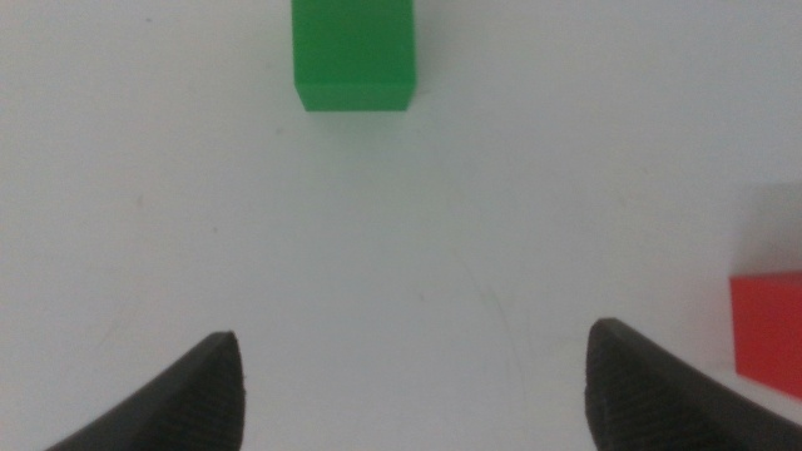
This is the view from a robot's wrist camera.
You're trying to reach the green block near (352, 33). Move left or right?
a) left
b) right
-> a) left
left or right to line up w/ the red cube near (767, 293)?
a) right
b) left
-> a) right
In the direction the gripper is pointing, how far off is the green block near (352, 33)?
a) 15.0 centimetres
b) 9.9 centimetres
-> a) 15.0 centimetres
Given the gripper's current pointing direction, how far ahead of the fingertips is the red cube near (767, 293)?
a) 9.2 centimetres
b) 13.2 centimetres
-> b) 13.2 centimetres
